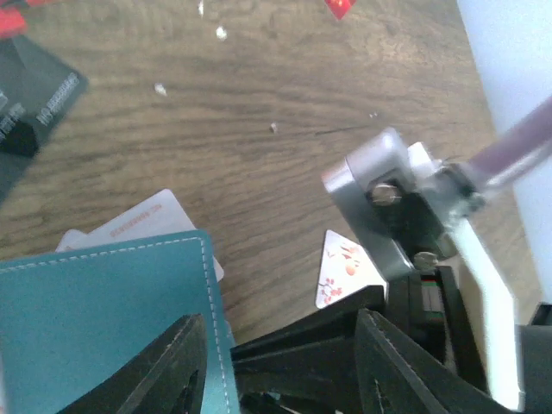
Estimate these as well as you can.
If the white card at pixel [348, 271] were moved to the other side of the black VIP card at pixel [40, 88], which way would it travel in the picture, right or left?
left
From the camera's view, is the claim 'the black VIP card at pixel [40, 88] is not left of the white card at pixel [348, 271]' mistaken?
yes
Lowering the maximum range of a depth filter until one of the black VIP card at pixel [40, 88] or the white card at pixel [348, 271] is dropped, which goes first?
the white card
